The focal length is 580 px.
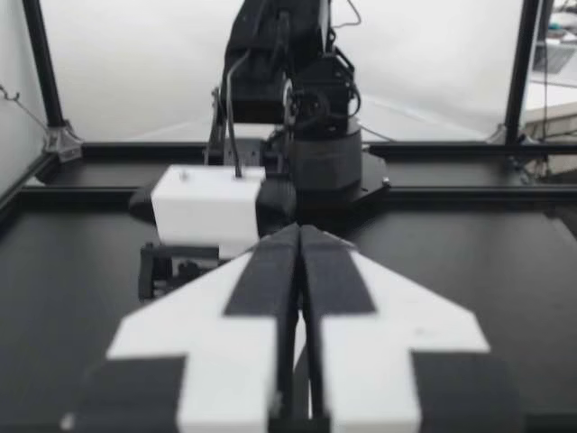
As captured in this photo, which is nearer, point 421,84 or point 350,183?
point 350,183

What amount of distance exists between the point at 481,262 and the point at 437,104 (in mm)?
414

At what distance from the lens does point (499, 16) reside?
0.90 m

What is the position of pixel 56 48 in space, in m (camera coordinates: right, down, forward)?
(-0.394, -0.261, 0.905)

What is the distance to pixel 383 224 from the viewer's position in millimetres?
730

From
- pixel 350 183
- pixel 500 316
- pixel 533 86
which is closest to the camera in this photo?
pixel 500 316

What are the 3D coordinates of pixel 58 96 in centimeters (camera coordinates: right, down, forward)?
(-39.5, -18.8, 91.5)

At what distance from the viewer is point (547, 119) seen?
3.551 feet

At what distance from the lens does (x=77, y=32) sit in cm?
90.5

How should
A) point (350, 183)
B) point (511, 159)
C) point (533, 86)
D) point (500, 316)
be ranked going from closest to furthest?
point (500, 316) → point (350, 183) → point (511, 159) → point (533, 86)

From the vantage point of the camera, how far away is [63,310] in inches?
23.05

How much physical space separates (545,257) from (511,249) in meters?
0.04

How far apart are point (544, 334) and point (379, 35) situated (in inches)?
23.07

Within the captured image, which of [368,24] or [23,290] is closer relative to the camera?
[23,290]

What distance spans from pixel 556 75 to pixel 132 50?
2.883 ft

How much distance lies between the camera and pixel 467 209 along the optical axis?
0.76 metres

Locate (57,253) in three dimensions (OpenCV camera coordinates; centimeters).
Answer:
(-29.5, 4.8, 68.2)

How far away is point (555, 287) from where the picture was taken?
608 mm

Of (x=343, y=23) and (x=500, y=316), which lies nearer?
(x=500, y=316)

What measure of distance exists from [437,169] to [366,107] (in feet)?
0.68

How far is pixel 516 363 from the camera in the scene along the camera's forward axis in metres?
0.51

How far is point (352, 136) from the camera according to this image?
0.74m

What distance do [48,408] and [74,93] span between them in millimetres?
617
